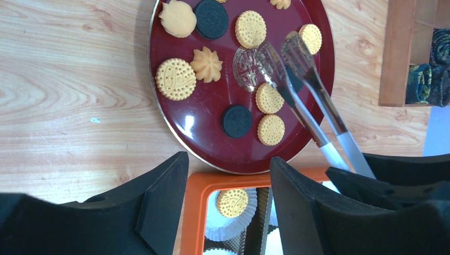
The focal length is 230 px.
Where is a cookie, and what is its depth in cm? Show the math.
Location: (175, 79)
Opposite edges: (164, 62), (187, 97)
Size in the image = √((187 - 164)² + (97 - 62)²) = 42 px
Physical size ≈ 4.8 cm
Depth = focal length · physical size / size in the image = 230 · 4.8 / 42 = 26.3 cm
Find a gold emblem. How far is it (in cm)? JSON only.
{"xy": [248, 74], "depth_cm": 32.8}
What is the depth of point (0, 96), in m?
0.21
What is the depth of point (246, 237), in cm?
34.3
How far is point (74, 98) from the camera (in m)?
0.23
